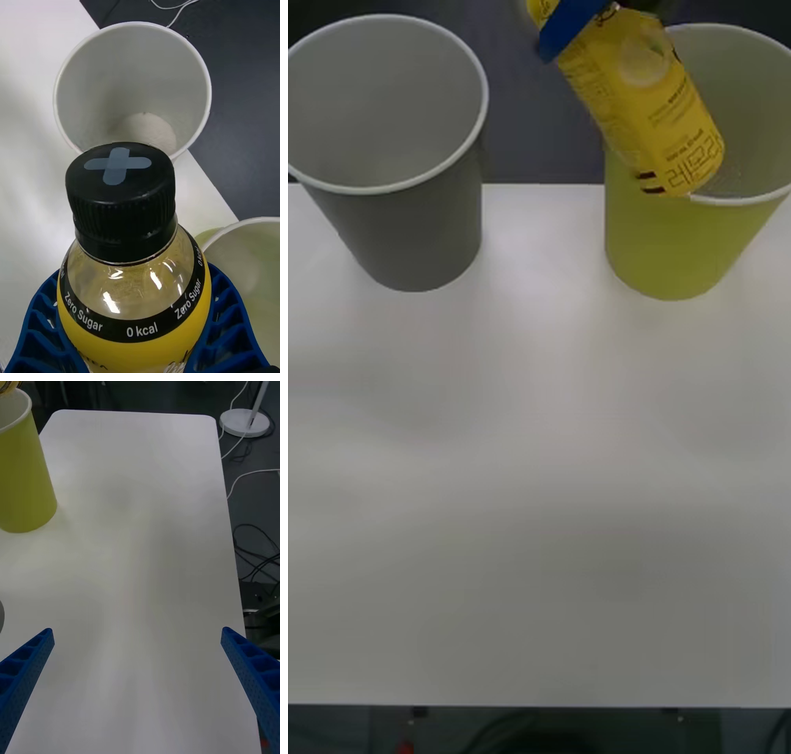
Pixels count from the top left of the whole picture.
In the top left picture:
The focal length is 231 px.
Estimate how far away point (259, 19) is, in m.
1.296
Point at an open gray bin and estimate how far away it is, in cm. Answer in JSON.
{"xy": [131, 88], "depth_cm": 43.6}
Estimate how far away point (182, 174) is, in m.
0.509
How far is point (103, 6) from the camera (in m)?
1.428
